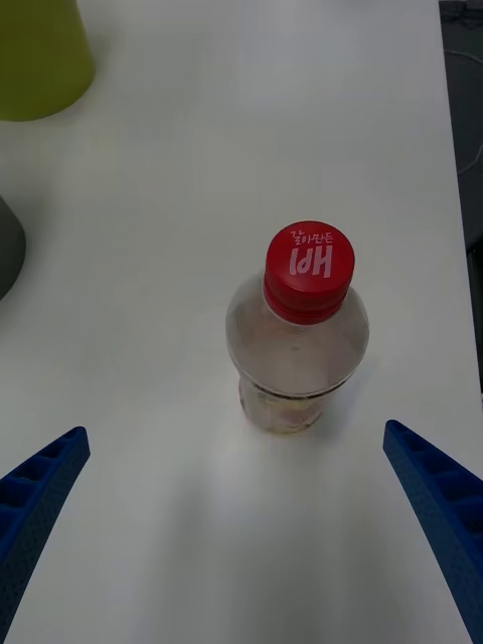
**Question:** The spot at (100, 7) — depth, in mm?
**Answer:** 545

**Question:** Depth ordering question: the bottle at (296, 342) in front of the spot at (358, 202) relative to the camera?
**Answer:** yes

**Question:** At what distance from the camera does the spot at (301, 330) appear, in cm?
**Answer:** 15.9

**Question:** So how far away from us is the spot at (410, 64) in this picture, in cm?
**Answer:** 46.1

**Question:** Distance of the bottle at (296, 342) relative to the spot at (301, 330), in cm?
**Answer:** 0.8

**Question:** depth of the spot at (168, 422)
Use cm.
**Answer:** 32.2

